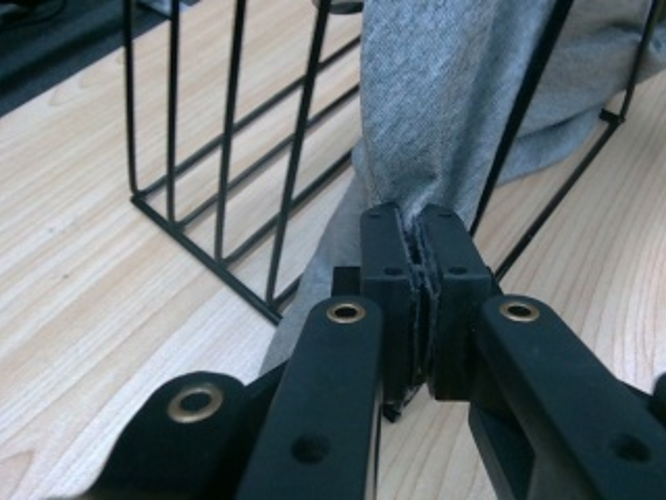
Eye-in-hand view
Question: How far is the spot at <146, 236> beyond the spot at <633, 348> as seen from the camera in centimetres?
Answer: 5.9

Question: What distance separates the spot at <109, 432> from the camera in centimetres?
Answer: 17.0

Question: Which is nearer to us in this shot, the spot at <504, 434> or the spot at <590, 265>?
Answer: spot at <504, 434>

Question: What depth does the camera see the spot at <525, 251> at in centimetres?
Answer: 18.9

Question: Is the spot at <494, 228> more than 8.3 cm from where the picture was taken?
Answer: Yes.

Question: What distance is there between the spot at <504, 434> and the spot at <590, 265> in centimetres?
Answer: 13.8

